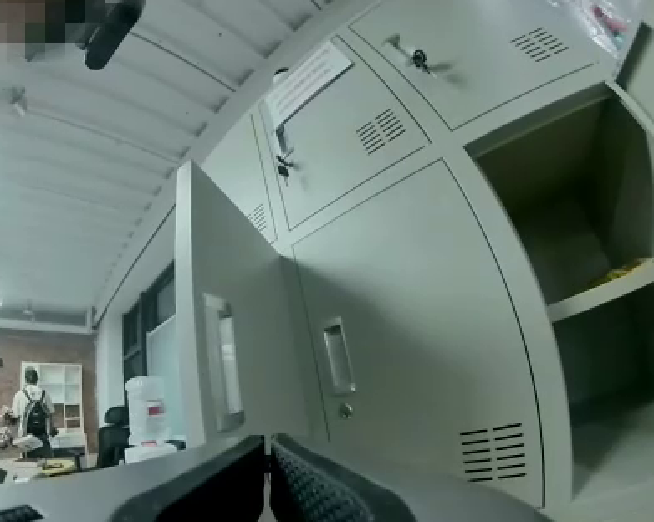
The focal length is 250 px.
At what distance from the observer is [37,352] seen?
214.9 cm

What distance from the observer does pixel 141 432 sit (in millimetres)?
1071

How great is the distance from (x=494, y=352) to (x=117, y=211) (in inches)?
106.08

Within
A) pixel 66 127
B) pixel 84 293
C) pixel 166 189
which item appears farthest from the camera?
pixel 84 293

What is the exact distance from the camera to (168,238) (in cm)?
206.1

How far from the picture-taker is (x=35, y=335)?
223.1 centimetres

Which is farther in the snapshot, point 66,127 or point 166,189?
point 166,189

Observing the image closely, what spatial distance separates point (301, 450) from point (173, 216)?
2.25 meters

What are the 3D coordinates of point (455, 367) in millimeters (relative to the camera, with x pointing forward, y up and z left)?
(255, -108, -144)

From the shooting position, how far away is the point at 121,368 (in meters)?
2.66

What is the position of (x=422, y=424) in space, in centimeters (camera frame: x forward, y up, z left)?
(25.2, -17.8, -11.7)

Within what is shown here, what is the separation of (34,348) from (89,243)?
2489mm

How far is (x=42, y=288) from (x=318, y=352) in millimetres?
4262

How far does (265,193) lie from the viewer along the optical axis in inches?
20.13

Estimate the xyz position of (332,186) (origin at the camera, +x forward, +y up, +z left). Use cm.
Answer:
(41.7, 12.0, -1.0)

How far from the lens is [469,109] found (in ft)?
1.05

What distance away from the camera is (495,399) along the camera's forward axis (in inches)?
8.80

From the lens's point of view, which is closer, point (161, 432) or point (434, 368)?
point (434, 368)

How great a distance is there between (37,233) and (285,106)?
9.392 feet

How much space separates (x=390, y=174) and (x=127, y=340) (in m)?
4.02

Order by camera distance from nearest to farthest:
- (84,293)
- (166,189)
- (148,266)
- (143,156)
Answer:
(143,156), (166,189), (148,266), (84,293)

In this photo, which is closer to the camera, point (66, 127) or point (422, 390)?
point (422, 390)

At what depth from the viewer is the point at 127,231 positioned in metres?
2.11
